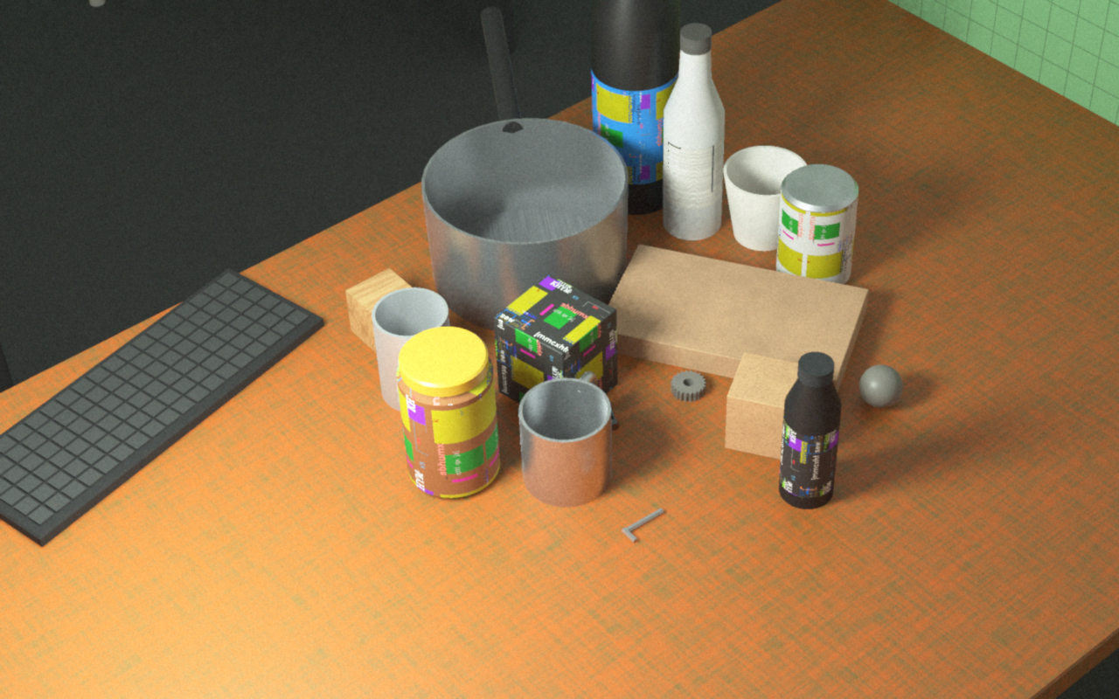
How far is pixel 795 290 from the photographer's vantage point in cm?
184.1

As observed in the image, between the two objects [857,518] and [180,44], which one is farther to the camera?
[180,44]

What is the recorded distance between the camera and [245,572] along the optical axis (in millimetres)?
1631

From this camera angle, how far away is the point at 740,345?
5.857ft

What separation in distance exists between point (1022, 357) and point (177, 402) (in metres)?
0.79

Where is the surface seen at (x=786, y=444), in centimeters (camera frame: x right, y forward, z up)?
(19.4, 162.9, -8.1)

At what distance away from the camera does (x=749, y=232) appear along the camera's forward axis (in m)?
1.91

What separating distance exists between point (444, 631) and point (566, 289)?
1.149ft

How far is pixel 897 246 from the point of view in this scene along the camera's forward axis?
6.319ft

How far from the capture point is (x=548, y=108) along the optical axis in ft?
10.54

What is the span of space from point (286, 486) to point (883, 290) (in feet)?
2.02

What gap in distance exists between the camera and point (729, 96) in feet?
6.99

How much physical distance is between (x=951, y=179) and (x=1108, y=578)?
554 millimetres

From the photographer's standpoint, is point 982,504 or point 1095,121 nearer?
point 982,504

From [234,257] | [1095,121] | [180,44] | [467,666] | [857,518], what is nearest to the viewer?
[467,666]

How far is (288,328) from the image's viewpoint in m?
1.84

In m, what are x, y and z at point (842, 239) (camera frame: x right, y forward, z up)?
(0.272, 1.833, 0.106)
